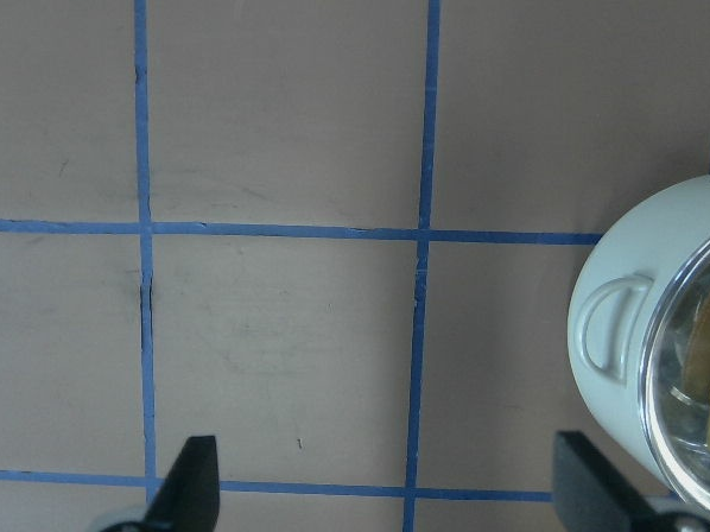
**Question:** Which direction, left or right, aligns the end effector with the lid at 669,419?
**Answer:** right

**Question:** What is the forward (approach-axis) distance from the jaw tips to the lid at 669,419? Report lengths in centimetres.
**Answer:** 18.7

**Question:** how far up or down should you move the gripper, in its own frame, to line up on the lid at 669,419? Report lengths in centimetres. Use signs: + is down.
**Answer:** 7.4

